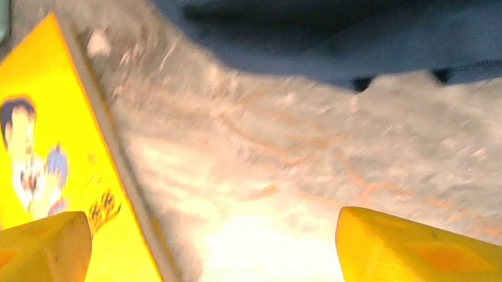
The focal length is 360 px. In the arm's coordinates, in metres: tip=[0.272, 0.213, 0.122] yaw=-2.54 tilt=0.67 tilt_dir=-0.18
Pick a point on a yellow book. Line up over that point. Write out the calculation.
Yellow book: pixel (52, 174)
Going straight down, the gripper lands at: (311, 160)
Error right in the picture ≈ -0.180 m
Error up in the picture ≈ -0.020 m
Picture right, in the arm's axes = (cos(yaw), sin(yaw)) = (cos(-2.54), sin(-2.54)) = (-0.824, -0.566)
Picture up, in the arm's axes = (-sin(yaw), cos(yaw)) = (0.566, -0.824)
Move = error right · picture right + error up · picture up = -0.180 · (-0.824, -0.566) + (-0.020) · (0.566, -0.824) = (0.137, 0.118) m
Goal = tip + move = (0.272, 0.213) + (0.137, 0.118) = (0.409, 0.331) m
Length of the move = √(0.137² + 0.118²) = 0.181 m
Already lined up (within 0.02 m)? 0.181 ≥ 0.02, so no
